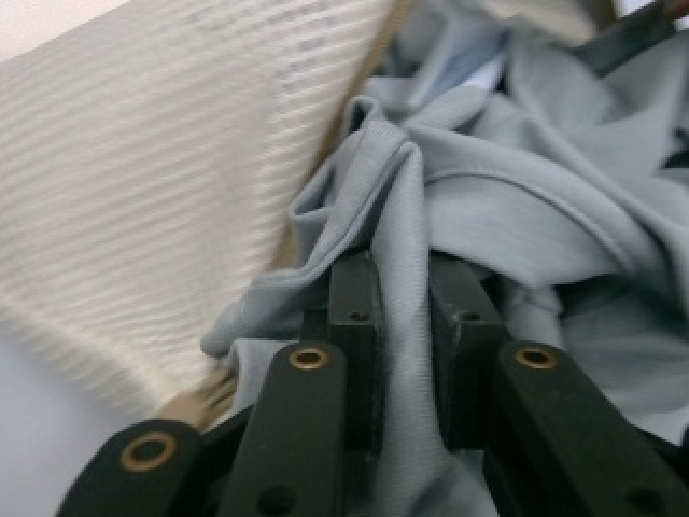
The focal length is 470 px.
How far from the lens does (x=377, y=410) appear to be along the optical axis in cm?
8.1

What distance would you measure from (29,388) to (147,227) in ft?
0.202

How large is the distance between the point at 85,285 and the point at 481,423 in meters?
0.135

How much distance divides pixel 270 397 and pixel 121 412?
0.290ft

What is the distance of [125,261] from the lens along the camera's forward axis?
15.6cm

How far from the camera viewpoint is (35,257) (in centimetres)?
15.5

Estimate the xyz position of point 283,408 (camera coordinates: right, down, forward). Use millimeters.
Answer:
(-8, 19, 60)

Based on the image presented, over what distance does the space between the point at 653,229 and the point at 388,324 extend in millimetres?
59

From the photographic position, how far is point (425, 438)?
0.077m

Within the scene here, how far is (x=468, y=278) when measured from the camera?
8.6 centimetres

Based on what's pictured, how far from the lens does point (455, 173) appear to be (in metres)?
0.099

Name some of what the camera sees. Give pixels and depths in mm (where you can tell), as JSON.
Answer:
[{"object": "grey garment", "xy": [582, 216], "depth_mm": 94}, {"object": "mesh bag", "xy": [108, 182]}]

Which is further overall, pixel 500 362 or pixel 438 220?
pixel 438 220

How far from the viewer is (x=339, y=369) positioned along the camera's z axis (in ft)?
0.220

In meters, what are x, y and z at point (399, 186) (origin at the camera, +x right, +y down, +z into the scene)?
(0.011, -0.015, 0.095)

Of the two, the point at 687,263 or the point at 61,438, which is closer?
the point at 687,263

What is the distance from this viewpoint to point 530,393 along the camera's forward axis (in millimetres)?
61

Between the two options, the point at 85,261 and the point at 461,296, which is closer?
the point at 461,296
